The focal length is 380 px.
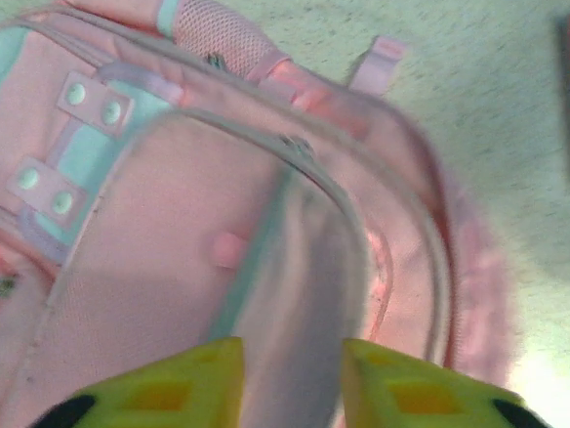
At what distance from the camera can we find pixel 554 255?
0.286 meters

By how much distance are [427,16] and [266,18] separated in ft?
0.475

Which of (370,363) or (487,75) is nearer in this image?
(370,363)

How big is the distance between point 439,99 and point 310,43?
12.0 cm

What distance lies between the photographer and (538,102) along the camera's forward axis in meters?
0.320

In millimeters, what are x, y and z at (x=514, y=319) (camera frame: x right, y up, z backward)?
(168, -77, -273)

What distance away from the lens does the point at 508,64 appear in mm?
329

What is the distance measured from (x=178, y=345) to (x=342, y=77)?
0.816 feet

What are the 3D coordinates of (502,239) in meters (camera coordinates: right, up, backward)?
(0.166, -0.020, -0.288)

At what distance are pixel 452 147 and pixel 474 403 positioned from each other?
0.282 metres

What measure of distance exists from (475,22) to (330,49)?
0.444 ft

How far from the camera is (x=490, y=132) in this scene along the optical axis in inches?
12.28

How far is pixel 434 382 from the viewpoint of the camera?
0.224 ft

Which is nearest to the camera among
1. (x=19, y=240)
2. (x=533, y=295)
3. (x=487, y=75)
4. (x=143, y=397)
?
(x=143, y=397)

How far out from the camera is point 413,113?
31.5 centimetres

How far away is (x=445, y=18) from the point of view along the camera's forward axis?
341mm

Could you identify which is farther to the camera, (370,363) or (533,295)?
(533,295)

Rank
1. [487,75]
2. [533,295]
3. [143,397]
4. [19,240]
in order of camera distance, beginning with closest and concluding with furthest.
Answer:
[143,397], [19,240], [533,295], [487,75]

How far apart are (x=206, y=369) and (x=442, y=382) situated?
0.044 m

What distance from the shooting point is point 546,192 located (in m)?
0.299

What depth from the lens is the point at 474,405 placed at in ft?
0.197

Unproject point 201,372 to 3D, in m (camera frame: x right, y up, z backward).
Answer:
(-0.016, -0.030, -0.071)

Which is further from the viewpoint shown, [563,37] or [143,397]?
[563,37]
